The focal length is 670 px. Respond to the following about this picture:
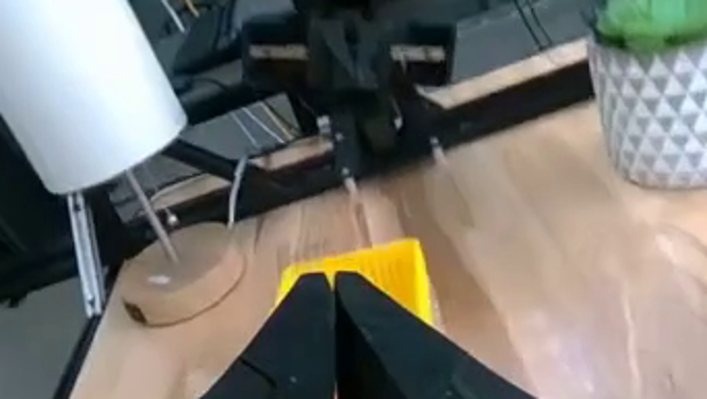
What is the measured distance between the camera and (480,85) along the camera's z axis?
37.69 inches

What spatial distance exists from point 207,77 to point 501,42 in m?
2.50

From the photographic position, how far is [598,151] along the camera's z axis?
708 millimetres

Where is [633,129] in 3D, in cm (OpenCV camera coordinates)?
(23.8, -6.1, 60.5)

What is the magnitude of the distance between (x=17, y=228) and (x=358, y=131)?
2.72 meters

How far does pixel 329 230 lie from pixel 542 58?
0.42 m

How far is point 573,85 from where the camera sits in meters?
0.83

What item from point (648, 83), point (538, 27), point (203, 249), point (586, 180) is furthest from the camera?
point (538, 27)

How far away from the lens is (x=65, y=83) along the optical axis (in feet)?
1.85

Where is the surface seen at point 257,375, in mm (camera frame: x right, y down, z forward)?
(-10, 18, 69)

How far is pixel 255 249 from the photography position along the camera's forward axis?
0.76m

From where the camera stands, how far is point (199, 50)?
135.0 centimetres

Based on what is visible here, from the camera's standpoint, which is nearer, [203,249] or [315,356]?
[315,356]

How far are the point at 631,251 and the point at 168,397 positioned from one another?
1.345ft

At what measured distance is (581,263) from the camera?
0.57 meters

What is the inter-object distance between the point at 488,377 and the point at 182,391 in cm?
55.9

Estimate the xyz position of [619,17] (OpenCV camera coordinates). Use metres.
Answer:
(0.215, -0.150, 0.573)

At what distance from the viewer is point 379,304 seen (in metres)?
0.09

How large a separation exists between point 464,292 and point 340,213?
223 mm

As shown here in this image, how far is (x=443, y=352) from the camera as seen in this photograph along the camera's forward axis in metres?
0.08

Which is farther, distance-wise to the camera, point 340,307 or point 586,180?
point 586,180

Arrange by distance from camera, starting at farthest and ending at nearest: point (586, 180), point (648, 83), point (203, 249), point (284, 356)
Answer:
point (203, 249), point (586, 180), point (648, 83), point (284, 356)

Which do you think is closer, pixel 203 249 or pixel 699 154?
pixel 699 154
